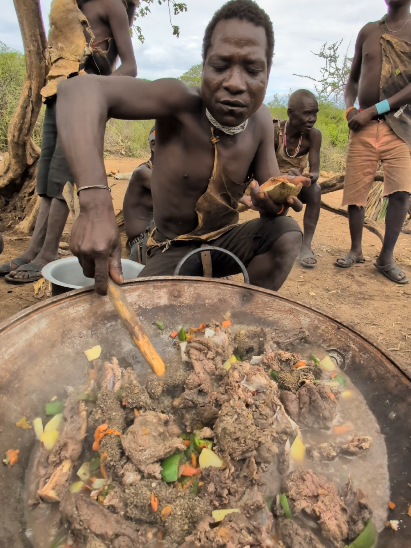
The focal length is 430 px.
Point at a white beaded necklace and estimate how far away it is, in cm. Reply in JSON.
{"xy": [226, 127], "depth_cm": 114.6}
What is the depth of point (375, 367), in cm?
84.7
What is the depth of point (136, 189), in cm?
198.6
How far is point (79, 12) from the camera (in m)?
1.534
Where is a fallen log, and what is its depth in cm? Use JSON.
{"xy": [340, 182], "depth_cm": 262.3}
